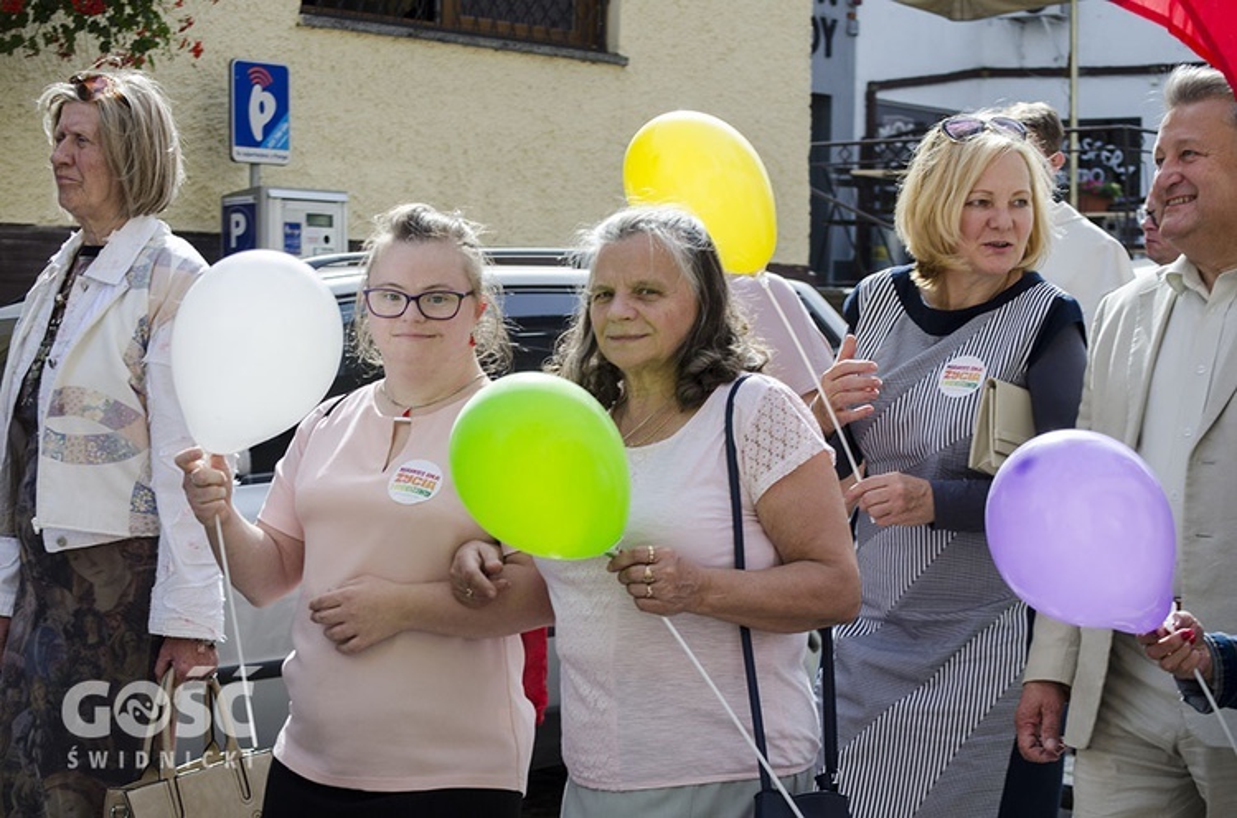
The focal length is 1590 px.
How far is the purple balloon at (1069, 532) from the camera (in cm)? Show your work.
Edge pixels: (1079, 429), (1079, 627)
Physical span ≈ 30.4 cm
Apparent span = 627 − 429 = 198 px
Distance from the camera = focal length × physical span / apparent span = 1590 × 30.4 / 198 = 244.1 cm
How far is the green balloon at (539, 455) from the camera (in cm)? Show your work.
Edge pixels: (539, 372), (540, 558)
Physical span ≈ 28.8 cm
Apparent span = √((540 − 539)² + (558 − 372)²) = 186 px
Distance from the camera = focal length × physical span / apparent span = 1590 × 28.8 / 186 = 246.2 cm
